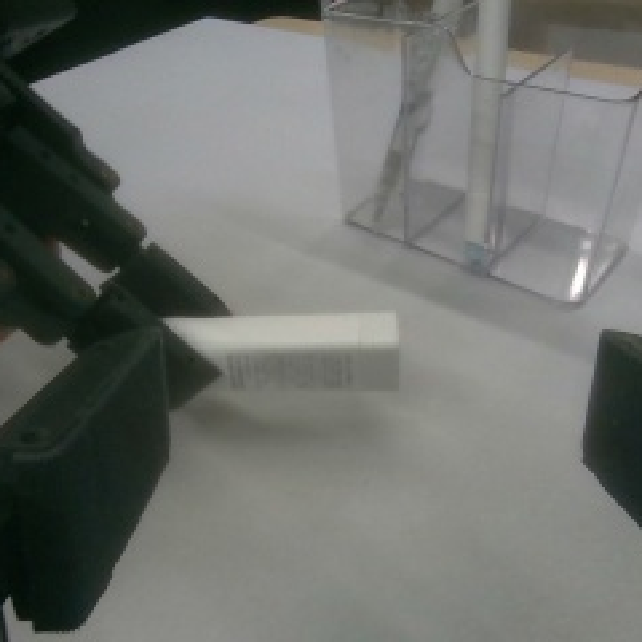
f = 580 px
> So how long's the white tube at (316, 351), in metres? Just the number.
0.061
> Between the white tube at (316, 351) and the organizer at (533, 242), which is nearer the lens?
white tube
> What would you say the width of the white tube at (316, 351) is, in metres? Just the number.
0.023
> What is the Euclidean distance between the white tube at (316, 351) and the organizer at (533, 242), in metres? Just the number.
0.110
